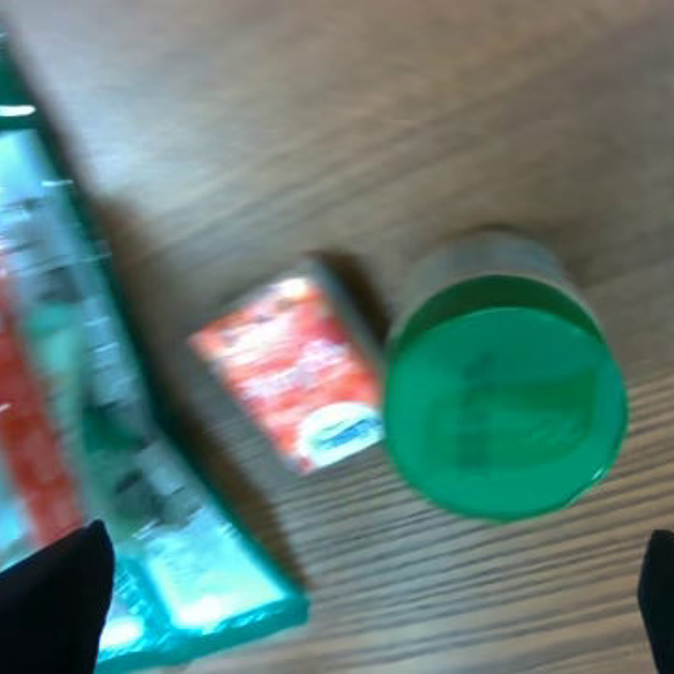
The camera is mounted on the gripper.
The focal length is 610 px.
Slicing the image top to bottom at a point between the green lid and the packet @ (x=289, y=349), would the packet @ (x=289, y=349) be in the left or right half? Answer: left
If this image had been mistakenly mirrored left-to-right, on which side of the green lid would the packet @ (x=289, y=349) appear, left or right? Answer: right
